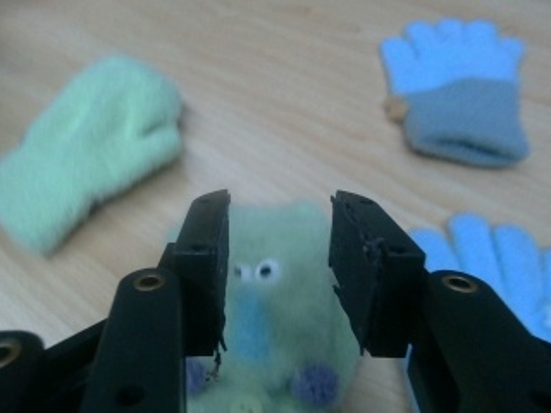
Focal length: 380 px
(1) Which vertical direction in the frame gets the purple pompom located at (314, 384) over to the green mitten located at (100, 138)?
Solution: Up
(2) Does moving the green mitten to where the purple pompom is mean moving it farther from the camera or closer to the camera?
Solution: Closer
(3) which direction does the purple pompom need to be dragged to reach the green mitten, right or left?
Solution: Left
